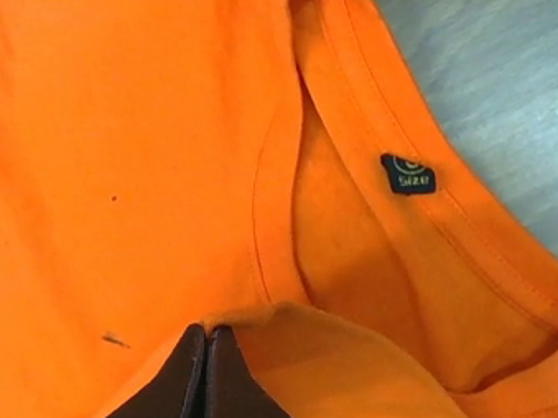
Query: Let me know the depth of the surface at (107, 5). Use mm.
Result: Approx. 284 mm
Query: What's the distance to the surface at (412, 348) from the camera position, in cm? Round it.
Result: Approx. 25 cm
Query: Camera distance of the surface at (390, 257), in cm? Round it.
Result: Approx. 25 cm
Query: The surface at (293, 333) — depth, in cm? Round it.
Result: Approx. 19 cm
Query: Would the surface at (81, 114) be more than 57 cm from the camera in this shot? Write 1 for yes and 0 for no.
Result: 0
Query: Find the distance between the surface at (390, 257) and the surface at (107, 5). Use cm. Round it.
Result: Approx. 16 cm
